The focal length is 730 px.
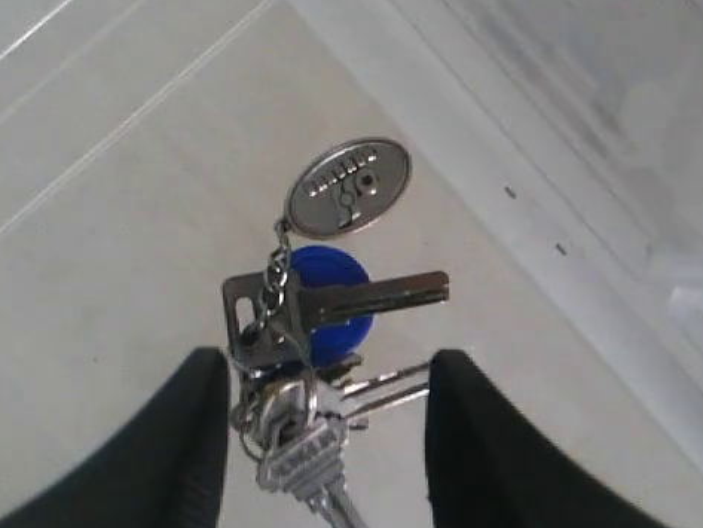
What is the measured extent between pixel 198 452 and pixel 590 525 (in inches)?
1.86

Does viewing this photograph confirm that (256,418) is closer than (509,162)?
Yes

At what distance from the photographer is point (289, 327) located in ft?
0.651

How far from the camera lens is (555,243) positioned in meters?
0.294

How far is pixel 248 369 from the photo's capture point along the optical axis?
20.0 centimetres

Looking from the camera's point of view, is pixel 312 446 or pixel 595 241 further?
pixel 595 241

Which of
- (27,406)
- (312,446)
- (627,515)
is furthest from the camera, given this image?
(27,406)

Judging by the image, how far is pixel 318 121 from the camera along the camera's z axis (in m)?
0.288

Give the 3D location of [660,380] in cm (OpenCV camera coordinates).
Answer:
(12.1, 4.5, 29.6)

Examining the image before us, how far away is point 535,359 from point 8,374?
199 mm

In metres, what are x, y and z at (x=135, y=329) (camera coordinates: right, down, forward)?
(-0.081, 0.024, 0.279)

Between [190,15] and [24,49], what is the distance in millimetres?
65

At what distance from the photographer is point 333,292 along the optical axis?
204mm

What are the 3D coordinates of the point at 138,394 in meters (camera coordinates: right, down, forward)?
(-0.079, 0.048, 0.278)

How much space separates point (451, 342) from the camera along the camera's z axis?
29.0 centimetres

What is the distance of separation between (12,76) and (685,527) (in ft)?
1.025

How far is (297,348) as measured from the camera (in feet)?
0.647

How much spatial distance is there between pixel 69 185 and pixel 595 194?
205 mm

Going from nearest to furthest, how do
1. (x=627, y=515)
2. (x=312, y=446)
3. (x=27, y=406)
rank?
(x=627, y=515)
(x=312, y=446)
(x=27, y=406)

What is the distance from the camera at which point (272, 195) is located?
0.936 feet

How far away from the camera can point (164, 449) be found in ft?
0.280

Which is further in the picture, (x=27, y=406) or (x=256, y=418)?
(x=27, y=406)

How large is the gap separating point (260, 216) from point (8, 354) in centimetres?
10.5
